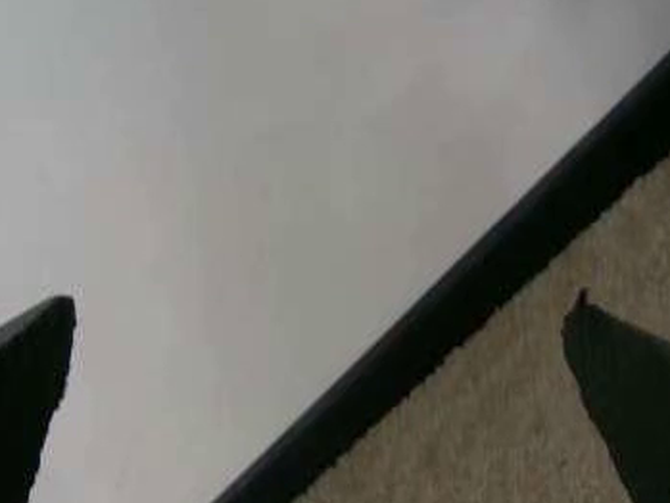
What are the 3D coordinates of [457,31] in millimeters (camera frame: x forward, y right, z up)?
(404, 74, 100)

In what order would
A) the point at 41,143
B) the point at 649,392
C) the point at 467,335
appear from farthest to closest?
the point at 467,335 → the point at 41,143 → the point at 649,392

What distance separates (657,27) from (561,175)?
0.09 meters

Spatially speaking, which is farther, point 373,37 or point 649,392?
point 373,37

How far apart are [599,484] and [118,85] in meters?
0.34

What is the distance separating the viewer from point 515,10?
407 millimetres

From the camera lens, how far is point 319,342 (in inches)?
18.85

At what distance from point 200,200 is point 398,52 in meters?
0.14

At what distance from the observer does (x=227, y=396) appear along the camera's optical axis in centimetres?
48.1

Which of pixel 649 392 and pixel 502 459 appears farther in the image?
pixel 502 459

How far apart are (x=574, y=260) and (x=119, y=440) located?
358mm

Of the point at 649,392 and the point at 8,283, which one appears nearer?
the point at 649,392

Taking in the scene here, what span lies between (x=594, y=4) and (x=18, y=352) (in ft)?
1.32

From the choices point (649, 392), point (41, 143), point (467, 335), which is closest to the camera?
point (649, 392)

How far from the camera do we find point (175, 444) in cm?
49.0

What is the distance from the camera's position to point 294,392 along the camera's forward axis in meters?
0.49

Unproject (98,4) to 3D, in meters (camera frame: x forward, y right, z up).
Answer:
(0.350, -0.133, 0.104)

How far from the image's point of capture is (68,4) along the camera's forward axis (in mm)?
346

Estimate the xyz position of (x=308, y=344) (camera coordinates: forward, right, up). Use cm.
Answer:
(47.6, -2.0, -5.4)

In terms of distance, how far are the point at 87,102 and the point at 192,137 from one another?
65 millimetres

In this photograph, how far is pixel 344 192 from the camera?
0.43 m

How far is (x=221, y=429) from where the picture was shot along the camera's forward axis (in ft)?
1.62

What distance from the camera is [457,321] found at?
488 mm
